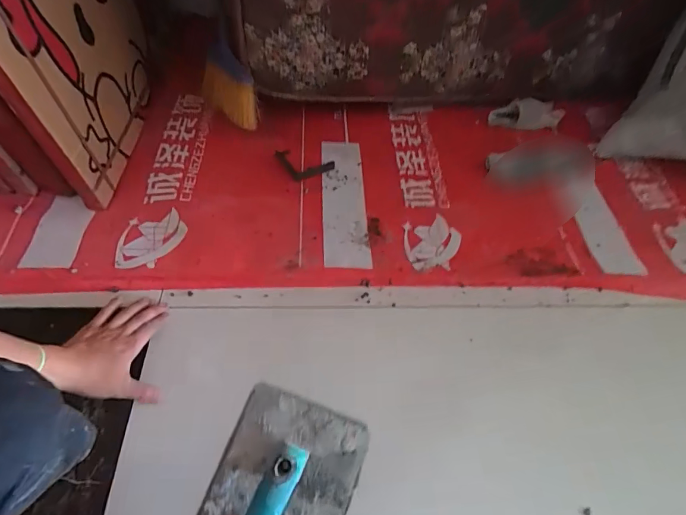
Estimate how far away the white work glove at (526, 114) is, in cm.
89.2
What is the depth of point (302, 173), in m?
0.812
